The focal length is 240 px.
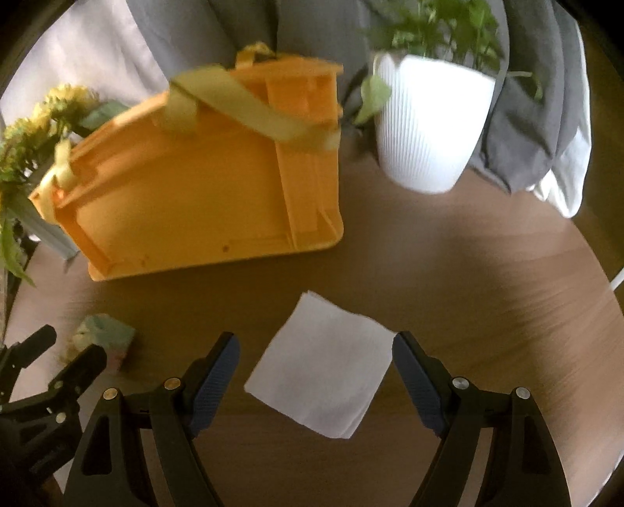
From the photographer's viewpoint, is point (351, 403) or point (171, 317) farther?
point (171, 317)

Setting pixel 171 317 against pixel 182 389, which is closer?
pixel 182 389

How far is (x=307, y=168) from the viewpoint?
0.146 m

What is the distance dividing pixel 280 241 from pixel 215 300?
71 mm

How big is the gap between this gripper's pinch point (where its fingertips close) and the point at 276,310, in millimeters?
53

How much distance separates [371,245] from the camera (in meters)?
0.205

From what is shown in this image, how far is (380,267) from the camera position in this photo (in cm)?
19.1

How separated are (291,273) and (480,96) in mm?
243

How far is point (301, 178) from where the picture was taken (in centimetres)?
14.9

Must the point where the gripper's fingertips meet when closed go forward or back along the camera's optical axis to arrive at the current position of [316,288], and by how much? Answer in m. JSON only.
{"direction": "forward", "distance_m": 0.053}

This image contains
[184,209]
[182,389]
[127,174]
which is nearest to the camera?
[182,389]

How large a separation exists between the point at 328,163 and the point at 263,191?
0.050 meters

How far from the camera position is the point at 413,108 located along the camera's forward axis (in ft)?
0.557

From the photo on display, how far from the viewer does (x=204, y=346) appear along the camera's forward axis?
157 millimetres

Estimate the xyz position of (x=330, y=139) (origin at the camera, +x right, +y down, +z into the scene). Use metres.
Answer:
(0.009, -0.079, 0.133)

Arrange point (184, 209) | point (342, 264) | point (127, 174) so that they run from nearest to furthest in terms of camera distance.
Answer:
point (127, 174), point (184, 209), point (342, 264)

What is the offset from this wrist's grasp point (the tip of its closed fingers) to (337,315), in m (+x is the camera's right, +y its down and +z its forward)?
(0.014, -0.004, 0.033)

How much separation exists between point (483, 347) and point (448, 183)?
0.191 meters

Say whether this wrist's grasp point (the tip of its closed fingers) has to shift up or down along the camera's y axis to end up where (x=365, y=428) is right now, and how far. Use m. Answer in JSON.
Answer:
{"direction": "down", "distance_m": 0.060}

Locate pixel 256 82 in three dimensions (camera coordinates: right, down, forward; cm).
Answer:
(-2.8, -8.7, 8.6)

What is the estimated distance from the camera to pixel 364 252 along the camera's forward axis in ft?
0.659

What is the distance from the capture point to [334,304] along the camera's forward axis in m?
0.173

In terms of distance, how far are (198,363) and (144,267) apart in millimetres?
164

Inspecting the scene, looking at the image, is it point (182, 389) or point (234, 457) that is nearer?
point (182, 389)

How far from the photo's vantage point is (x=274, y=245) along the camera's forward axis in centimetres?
19.0

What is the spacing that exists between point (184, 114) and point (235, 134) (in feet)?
0.105

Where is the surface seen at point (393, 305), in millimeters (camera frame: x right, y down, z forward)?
(57, 27, 169)
